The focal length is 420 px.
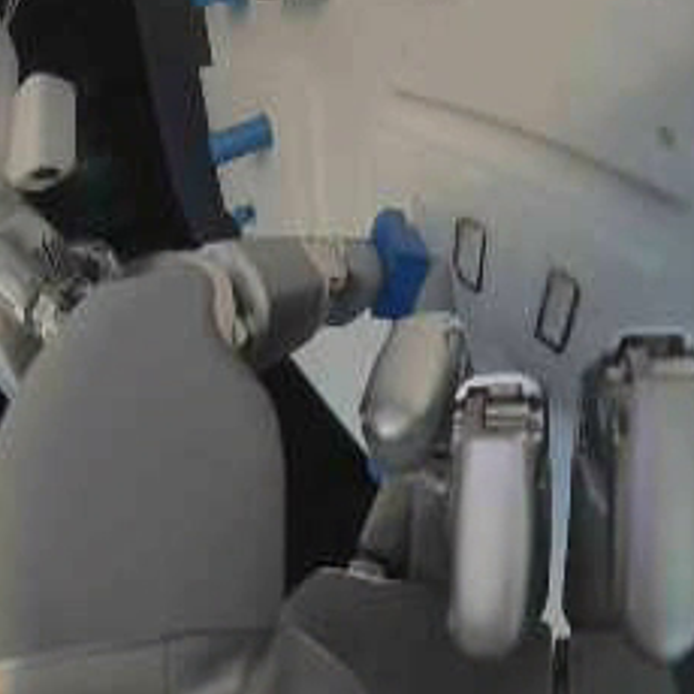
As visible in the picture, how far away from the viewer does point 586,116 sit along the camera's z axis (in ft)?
0.290

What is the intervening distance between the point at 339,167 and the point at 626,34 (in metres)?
0.145

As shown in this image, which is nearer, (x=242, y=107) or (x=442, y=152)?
(x=442, y=152)

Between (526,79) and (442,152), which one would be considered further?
(442,152)

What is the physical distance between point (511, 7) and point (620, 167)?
1.76 inches

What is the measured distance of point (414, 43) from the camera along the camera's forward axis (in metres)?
0.126

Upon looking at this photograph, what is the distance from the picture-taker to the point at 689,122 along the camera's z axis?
0.221 ft

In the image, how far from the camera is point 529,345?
0.138 m

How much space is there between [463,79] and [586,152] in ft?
0.145

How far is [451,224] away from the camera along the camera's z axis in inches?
5.88

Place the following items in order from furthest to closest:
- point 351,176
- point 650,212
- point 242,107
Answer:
point 242,107
point 351,176
point 650,212

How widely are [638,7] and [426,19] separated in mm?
69

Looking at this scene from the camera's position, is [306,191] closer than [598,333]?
No

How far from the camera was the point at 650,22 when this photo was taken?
65 mm

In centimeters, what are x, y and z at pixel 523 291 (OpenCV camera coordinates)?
(6.0, -1.5, 13.1)

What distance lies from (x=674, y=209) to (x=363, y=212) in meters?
0.139

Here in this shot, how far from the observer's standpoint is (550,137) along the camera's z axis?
0.327 ft

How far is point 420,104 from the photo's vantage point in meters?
0.137

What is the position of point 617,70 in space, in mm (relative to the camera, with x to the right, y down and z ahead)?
(64, -52, 77)

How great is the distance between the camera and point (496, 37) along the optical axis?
100 mm

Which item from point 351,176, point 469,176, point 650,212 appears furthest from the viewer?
point 351,176

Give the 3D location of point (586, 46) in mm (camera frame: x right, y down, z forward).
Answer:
(59, -58, 80)

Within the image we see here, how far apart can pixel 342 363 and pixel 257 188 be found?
0.122 meters
